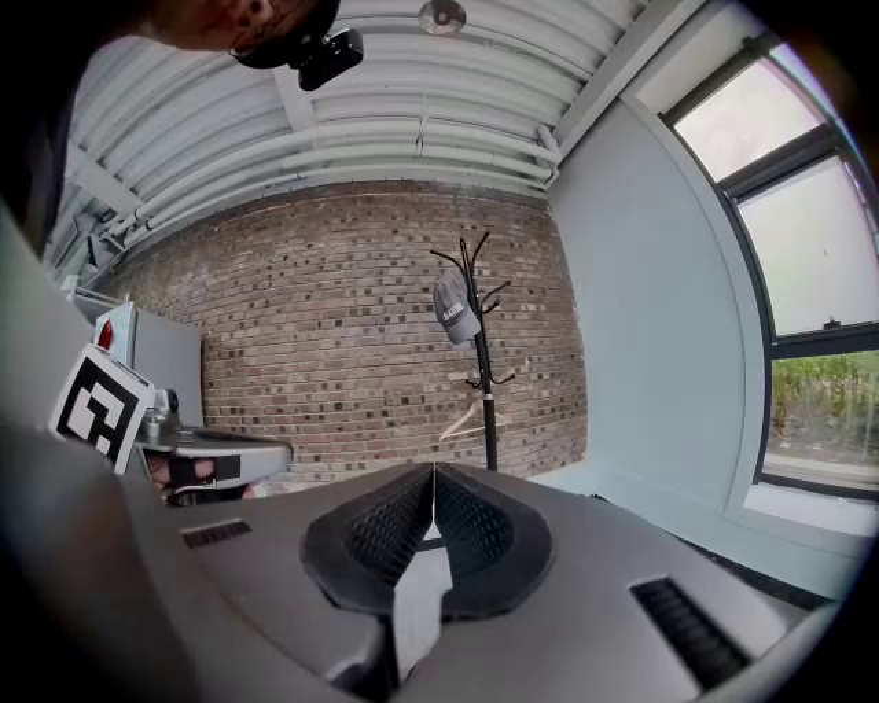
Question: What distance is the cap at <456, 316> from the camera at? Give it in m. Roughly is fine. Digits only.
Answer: 0.75

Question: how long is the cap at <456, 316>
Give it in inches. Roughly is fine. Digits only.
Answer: 10

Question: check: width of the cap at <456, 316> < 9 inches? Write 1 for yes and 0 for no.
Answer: 1

